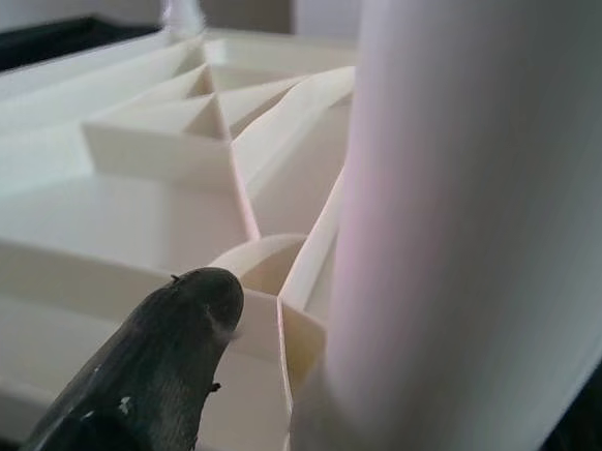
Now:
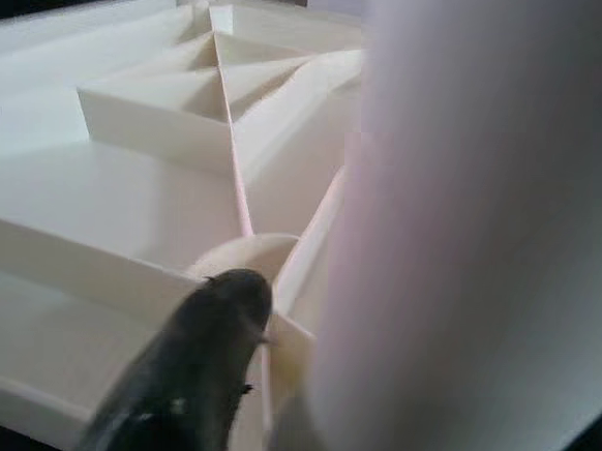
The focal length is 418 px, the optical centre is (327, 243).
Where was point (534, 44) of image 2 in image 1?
out of view
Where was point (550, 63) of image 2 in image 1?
out of view
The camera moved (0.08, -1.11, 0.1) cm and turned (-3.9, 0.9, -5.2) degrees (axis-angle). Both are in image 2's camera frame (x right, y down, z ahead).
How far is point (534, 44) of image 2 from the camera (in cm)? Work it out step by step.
In image 1: out of view, so can't triangulate
Estimated depth ≈ 5.7 cm
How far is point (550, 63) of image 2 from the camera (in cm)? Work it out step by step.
In image 1: out of view, so can't triangulate
Estimated depth ≈ 5.6 cm
